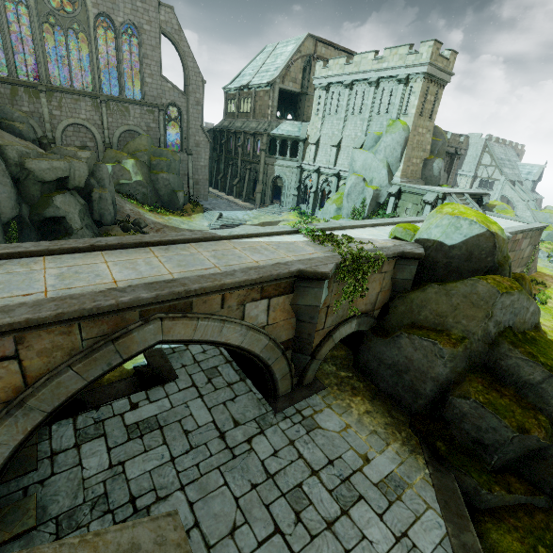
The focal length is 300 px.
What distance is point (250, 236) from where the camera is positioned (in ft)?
37.4

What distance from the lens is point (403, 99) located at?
2594cm

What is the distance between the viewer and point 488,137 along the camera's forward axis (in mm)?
57892

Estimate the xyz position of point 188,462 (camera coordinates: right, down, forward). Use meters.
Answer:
(-2.38, 5.04, 8.36)

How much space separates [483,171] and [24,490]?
245ft

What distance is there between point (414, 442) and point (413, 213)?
69.3 feet

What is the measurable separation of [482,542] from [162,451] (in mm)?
8669

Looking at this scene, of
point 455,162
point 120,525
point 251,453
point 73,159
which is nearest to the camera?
point 120,525

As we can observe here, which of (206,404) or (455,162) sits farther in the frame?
(455,162)

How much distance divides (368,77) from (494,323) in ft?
90.5

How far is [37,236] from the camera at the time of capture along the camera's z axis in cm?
2010

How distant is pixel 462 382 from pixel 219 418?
779 cm

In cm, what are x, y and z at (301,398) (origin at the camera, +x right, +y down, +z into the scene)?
(90, 432, 1077)

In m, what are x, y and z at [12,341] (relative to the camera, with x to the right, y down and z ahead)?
(-4.58, 1.12, 5.31)

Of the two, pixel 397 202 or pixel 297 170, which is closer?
pixel 397 202

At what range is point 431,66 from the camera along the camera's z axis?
78.4 feet

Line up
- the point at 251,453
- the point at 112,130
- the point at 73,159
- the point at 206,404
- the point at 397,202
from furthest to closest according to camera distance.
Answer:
the point at 112,130 → the point at 397,202 → the point at 73,159 → the point at 206,404 → the point at 251,453

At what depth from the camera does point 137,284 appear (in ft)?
21.9

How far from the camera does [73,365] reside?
5979 millimetres

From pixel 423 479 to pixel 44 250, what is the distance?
12.0 metres

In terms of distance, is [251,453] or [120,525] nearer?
[120,525]

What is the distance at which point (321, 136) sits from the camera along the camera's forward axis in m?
34.0

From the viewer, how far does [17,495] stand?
7.23 metres
